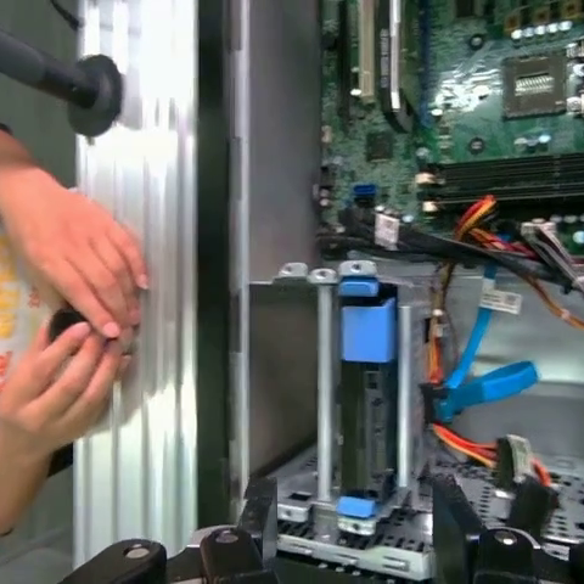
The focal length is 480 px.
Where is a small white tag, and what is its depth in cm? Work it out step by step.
Pixel: (387, 225)
Endpoints: (384, 247), (388, 215)
Size in the image = sqrt((388 - 384)^2 + (247 - 215)^2) = 32 px
Real size: about 2.1 cm
Distance = focal length * real size / size in the image = 480 * 2.1 / 32 = 31.5 cm
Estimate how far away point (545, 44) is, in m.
0.33
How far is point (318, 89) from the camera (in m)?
0.39
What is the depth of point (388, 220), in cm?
28.9
